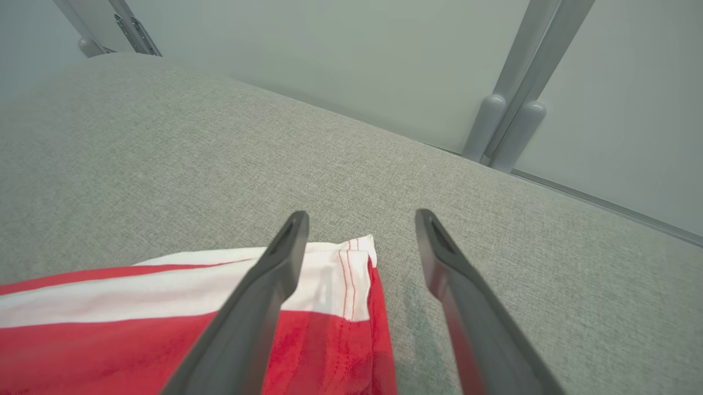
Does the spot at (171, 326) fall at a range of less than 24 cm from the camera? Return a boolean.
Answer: True
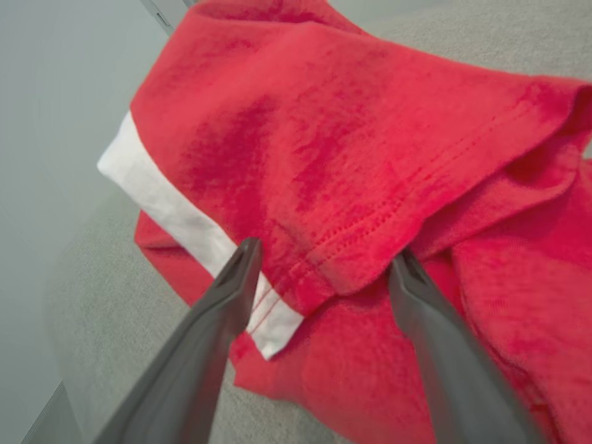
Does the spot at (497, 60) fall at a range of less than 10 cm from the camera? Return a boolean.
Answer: False
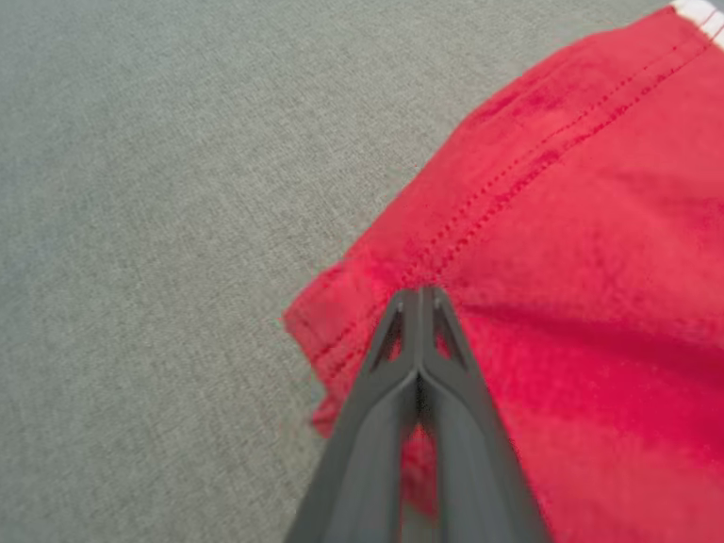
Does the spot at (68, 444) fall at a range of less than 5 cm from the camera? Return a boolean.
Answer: False
